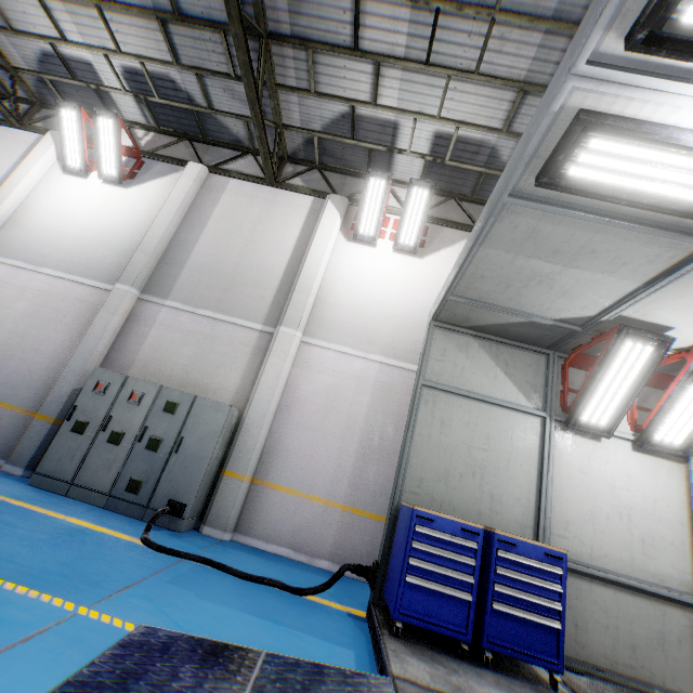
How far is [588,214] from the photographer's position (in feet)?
10.3

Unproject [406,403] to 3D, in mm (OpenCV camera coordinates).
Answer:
(1244, 1177, 7172)

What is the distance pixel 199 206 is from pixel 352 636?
30.6 ft

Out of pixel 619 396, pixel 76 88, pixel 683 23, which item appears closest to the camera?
pixel 683 23

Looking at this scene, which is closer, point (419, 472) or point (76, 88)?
point (419, 472)

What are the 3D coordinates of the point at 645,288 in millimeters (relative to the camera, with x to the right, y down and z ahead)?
(3282, -635, 3799)

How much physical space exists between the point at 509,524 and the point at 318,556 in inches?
132

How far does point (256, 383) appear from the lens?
7082mm

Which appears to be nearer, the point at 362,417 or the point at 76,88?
the point at 362,417

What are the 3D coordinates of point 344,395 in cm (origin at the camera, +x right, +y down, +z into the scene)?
(-3, 102, 720)

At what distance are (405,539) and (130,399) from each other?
215 inches

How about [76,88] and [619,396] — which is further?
[76,88]

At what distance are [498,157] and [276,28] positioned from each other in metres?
5.41

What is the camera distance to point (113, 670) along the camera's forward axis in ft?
7.00

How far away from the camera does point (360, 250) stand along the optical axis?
8.53m

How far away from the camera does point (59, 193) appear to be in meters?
9.00

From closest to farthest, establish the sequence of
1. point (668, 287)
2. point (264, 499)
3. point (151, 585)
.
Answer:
point (151, 585), point (668, 287), point (264, 499)

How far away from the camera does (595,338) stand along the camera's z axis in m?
4.86

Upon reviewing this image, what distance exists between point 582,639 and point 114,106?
14917 mm

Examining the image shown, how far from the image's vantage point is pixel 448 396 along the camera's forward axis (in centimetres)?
525

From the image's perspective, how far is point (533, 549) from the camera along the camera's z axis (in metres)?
3.73

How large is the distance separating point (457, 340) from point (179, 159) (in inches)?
353

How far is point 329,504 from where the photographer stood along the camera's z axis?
21.2ft
